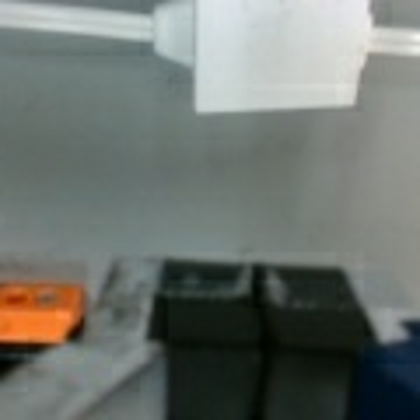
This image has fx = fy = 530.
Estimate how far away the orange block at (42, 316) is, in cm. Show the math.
Physical size ≈ 2.2 cm
Edges: (42, 281), (42, 344)
Apparent size = 344 − 281 = 63 px
Depth = focal length × physical size / apparent size = 530 × 2.2 / 63 = 18.5 cm
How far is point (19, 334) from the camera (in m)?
0.18
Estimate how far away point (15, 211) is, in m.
0.18
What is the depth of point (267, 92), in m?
0.14
